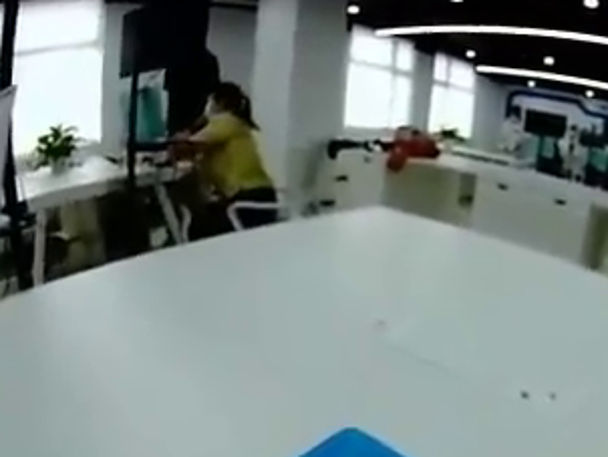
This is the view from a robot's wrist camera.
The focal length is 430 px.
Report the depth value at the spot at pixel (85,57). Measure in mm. 3859
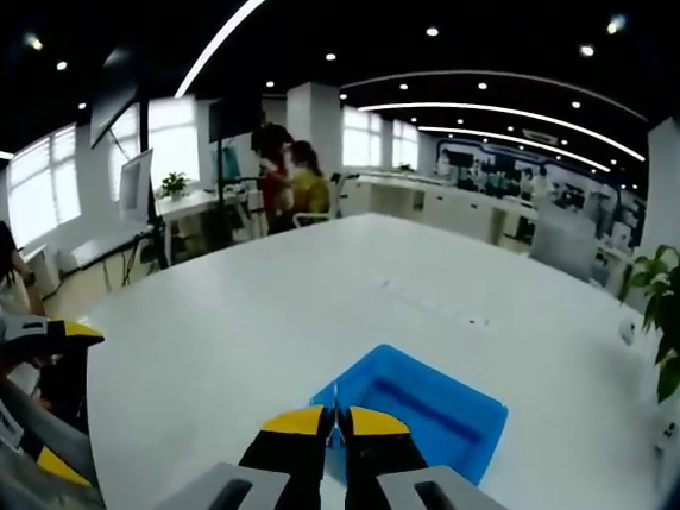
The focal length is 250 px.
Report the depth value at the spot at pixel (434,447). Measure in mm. 187
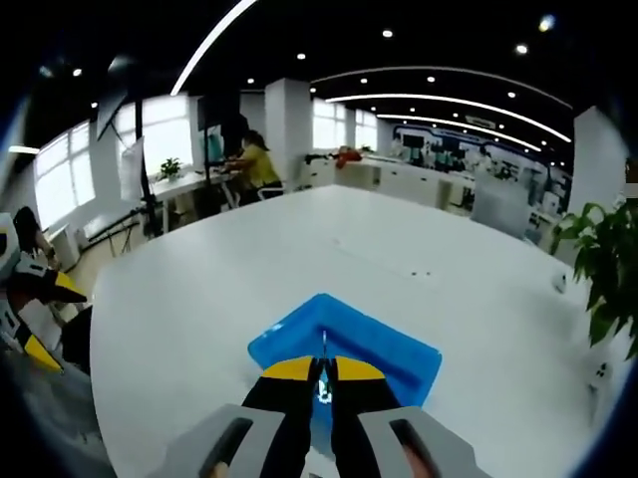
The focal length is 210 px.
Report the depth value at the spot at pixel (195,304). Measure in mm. 308
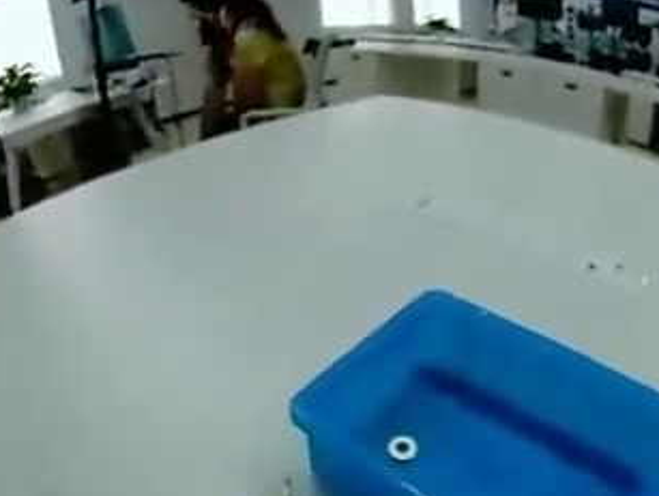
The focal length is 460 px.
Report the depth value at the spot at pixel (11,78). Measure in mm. 2295
